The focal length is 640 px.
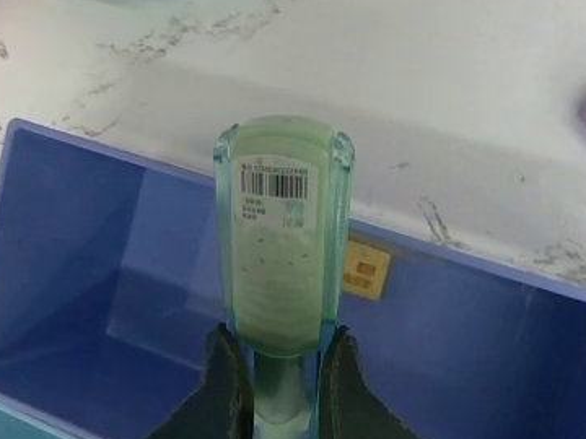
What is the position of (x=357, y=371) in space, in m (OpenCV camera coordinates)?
(0.012, 0.028, 0.115)

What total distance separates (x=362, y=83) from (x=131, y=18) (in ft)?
0.290

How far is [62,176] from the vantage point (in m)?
0.188

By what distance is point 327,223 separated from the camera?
0.124 meters

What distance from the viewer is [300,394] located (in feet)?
0.442

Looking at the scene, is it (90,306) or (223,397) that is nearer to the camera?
(223,397)

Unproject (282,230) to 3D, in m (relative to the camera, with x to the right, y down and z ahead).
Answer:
(-0.002, 0.002, 0.124)

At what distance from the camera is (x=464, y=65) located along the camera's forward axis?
200mm

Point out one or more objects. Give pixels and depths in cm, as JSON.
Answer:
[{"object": "pale green stick", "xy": [284, 236], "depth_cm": 12.4}, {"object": "purple bin", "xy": [65, 285], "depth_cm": 20.5}]

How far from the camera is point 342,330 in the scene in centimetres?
13.9

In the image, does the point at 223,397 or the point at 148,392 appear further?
the point at 148,392

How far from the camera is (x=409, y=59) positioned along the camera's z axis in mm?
205

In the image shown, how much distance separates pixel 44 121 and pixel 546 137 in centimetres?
18.0

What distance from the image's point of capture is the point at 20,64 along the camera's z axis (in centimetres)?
25.0

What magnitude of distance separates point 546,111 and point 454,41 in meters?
0.035

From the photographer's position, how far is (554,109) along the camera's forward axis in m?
0.193

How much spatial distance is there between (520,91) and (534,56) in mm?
11

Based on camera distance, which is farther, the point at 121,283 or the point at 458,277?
the point at 121,283
